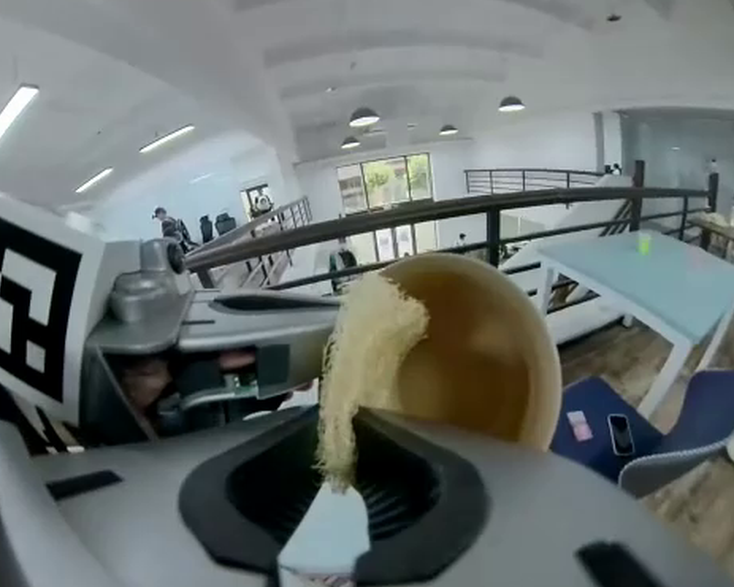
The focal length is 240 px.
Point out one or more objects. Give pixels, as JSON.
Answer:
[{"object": "bowl", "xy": [484, 346]}]

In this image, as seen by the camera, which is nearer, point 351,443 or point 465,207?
point 351,443

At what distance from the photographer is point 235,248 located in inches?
35.89

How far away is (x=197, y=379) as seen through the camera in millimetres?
81

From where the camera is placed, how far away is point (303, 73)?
10.684ft

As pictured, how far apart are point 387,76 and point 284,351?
5907 millimetres

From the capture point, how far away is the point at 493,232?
1.074 metres

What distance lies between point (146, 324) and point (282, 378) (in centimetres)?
6.1

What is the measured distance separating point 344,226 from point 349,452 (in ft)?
3.044

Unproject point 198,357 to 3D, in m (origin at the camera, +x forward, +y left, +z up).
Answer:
(0.081, 0.067, -0.026)

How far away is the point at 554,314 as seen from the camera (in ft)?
5.018

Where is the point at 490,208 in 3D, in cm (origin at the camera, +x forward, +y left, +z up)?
(100.4, -56.7, 38.2)

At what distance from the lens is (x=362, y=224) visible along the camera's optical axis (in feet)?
3.210

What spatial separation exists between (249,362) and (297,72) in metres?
5.085

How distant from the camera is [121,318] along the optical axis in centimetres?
6.6

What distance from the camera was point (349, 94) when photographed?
4314mm
